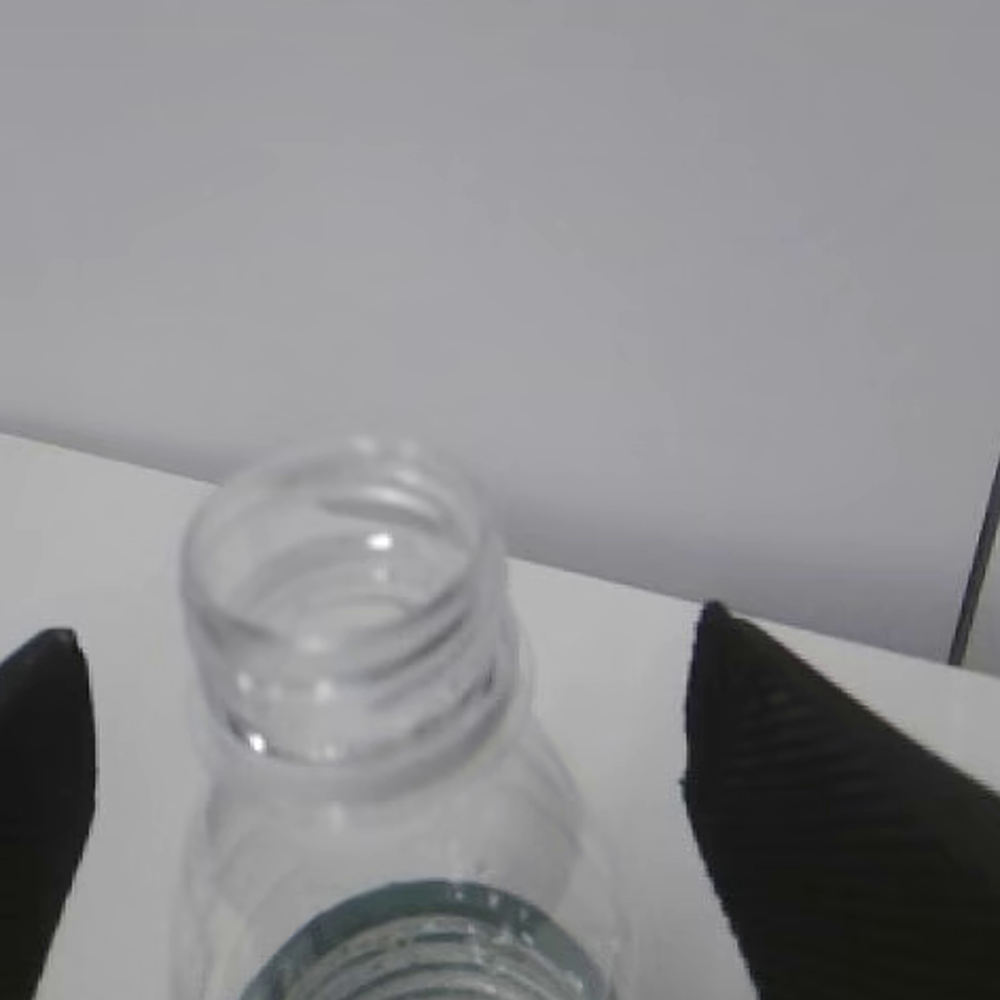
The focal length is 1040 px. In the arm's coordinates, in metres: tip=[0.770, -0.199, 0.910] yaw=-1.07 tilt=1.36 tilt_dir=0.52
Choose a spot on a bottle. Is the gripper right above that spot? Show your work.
Bottle: at (390, 846)
Where the gripper would land: (427, 998)
Error right in the picture ≈ -0.011 m
Error up in the picture ≈ 0.076 m
Picture right, in the arm's axes = (cos(yaw), sin(yaw)) = (cos(-1.07), sin(-1.07)) = (0.480, -0.877)
Picture up, in the arm's axes = (-sin(yaw), cos(yaw)) = (0.877, 0.480)
Move = error right × picture right + error up × picture up = -0.011 × (0.480, -0.877) + 0.076 × (0.877, 0.480) = (0.061, 0.046) m
Goal = tip + move = (0.770, -0.199) + (0.061, 0.046) = (0.831, -0.153) m
Distance to move = √(0.061² + 0.046²) = 0.076 m
Lined up (within 0.02 m)? 0.076 ≥ 0.02, so no
